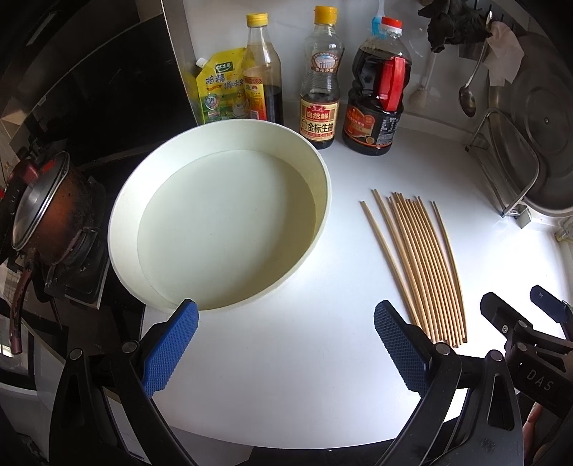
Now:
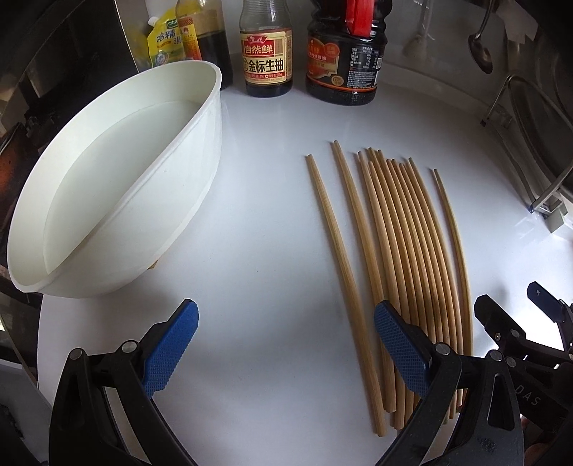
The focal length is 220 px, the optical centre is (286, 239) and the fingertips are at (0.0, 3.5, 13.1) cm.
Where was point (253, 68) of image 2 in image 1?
[311, 129]
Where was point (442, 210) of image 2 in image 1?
[440, 232]
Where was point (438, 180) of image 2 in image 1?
[436, 210]
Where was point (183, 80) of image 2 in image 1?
[258, 135]
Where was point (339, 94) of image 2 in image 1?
[368, 148]
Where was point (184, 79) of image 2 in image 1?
[259, 134]
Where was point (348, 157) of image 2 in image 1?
[384, 200]
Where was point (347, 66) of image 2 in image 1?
[378, 131]
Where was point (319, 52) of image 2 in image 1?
[359, 119]
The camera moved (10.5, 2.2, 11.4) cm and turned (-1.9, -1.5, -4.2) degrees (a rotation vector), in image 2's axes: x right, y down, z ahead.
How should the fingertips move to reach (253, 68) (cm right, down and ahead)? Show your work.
Same point in image 1: (311, 129)
Lens distortion: too large to triangulate
Depth ≈ 21.3 cm
Right of the camera ≈ -4.2 cm
Down from the camera ≈ -21.4 cm
Offset = (right, down, depth) - fingertips = (-4.2, -21.4, 21.3) - (0.0, 3.5, 13.1) = (-4.2, -24.9, 8.2) cm
Would the fingertips close on that exact spot? no
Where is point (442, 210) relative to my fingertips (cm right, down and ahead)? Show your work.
Same point in image 1: (440, 232)
Lens distortion: too large to triangulate
Depth ≈ 17.3 cm
Right of the camera ≈ 15.1 cm
Down from the camera ≈ -2.8 cm
Offset = (right, down, depth) - fingertips = (15.1, -2.8, 17.3) - (0.0, 3.5, 13.1) = (15.1, -6.3, 4.2) cm
Would the fingertips close on that exact spot? no
